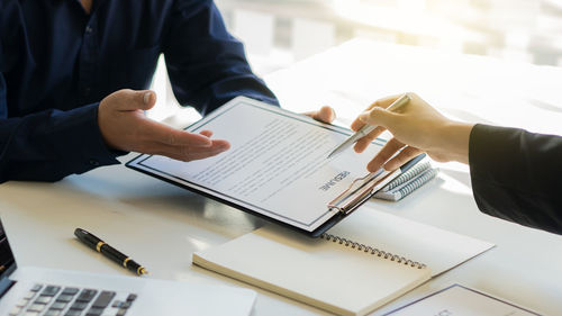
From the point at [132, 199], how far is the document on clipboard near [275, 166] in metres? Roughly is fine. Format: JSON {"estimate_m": 0.2}
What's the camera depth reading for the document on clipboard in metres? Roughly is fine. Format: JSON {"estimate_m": 1.4}
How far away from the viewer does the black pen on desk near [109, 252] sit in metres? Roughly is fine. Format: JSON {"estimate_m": 1.3}
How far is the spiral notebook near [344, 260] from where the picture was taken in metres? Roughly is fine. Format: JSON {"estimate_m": 1.3}
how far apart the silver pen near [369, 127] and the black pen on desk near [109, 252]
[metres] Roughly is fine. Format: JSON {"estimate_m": 0.4}
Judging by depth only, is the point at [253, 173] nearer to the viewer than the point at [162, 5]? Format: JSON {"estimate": true}
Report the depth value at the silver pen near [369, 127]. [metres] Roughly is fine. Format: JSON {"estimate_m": 1.4}
